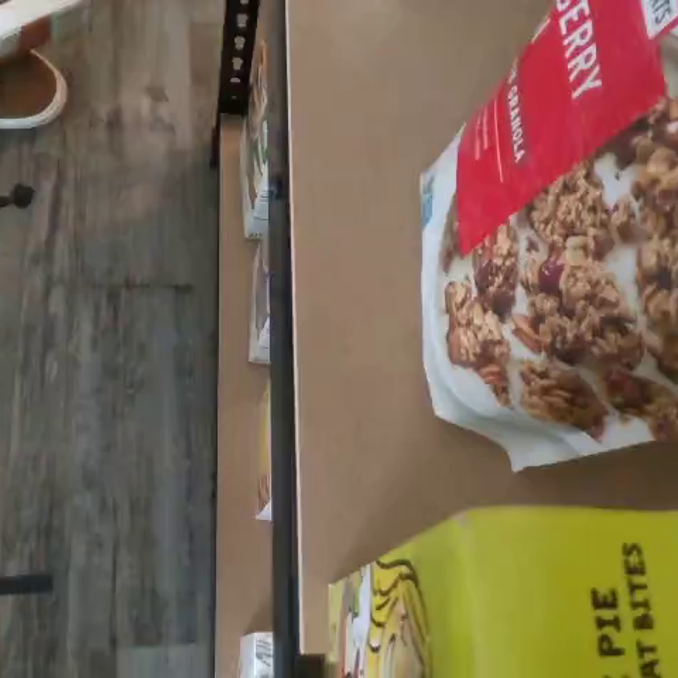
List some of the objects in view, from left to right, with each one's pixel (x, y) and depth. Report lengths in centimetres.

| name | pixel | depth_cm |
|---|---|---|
| food package | [254, 139] | 91.7 |
| food package | [260, 295] | 90.1 |
| food package | [264, 442] | 88.1 |

